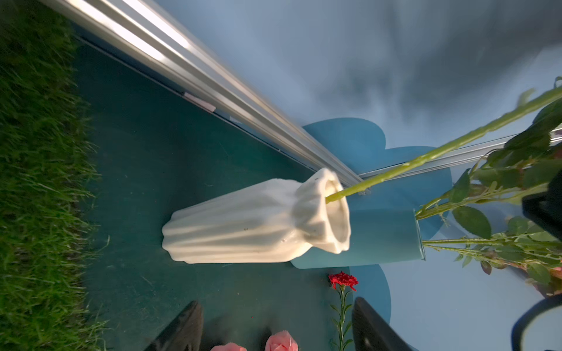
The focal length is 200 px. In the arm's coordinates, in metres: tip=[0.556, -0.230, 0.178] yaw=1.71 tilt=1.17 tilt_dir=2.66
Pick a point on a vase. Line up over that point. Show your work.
Vase: at (262, 223)
Where the gripper would land: (143, 288)
Gap right in the picture ≈ 0.006 m
Gap up in the picture ≈ 0.038 m
Picture right, in the arm's axes = (cos(yaw), sin(yaw)) = (cos(1.71), sin(1.71)) = (-0.139, 0.990)
Picture up, in the arm's axes = (-sin(yaw), cos(yaw)) = (-0.990, -0.139)
Move = gap right · picture right + gap up · picture up = 0.006 · (-0.139, 0.990) + 0.038 · (-0.990, -0.139) = (-0.038, 0.001) m
Goal = tip + move = (0.556, -0.230) + (-0.038, 0.001) = (0.518, -0.229) m
Length of the move = √((-0.038)² + 0.001²) = 0.038 m
Already lined up (within 0.02 m)? 0.038 ≥ 0.02, so no
